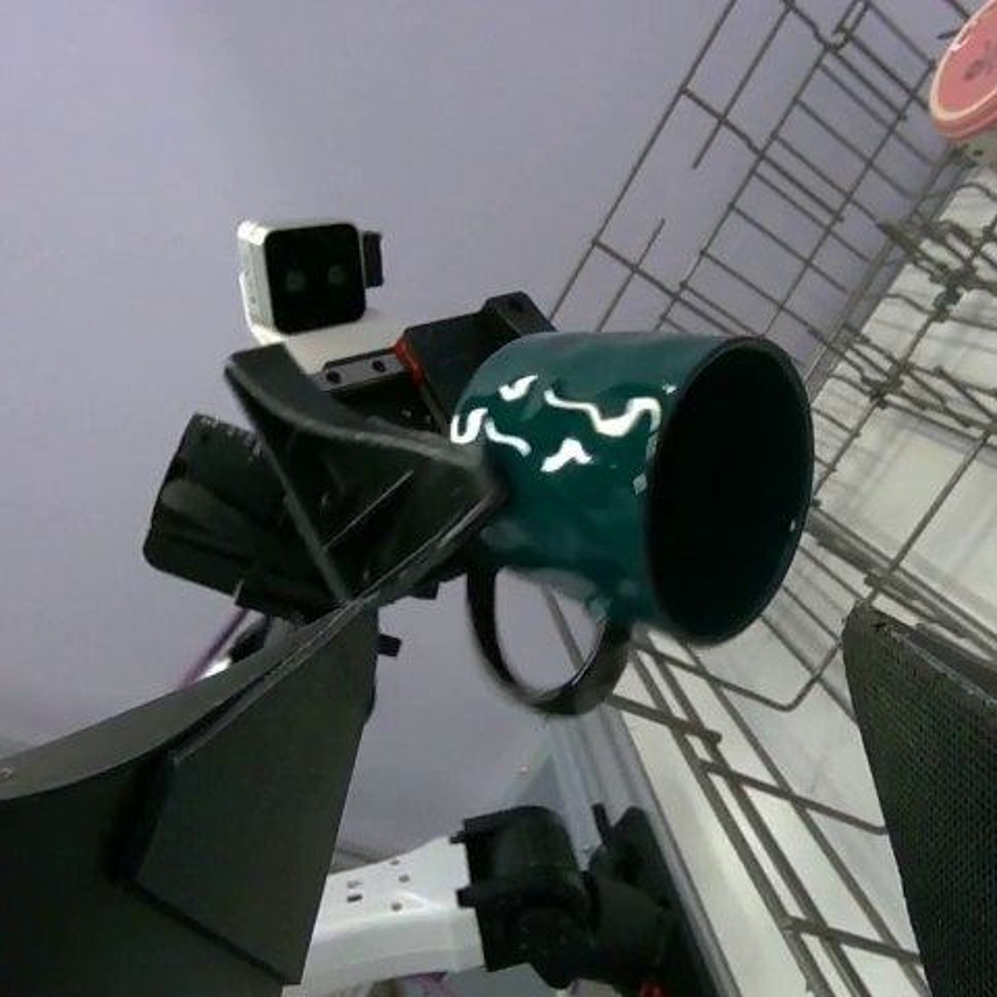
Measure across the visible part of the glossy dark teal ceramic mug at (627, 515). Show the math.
Actual size ≈ 9.8 cm
Edge pixels: (484, 531), (808, 497)
Size in pixels = sqrt((808 - 484)^2 + (531 - 497)^2) = 326 px
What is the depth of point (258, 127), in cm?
54.1
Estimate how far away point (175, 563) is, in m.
0.347
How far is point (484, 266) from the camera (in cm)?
61.0
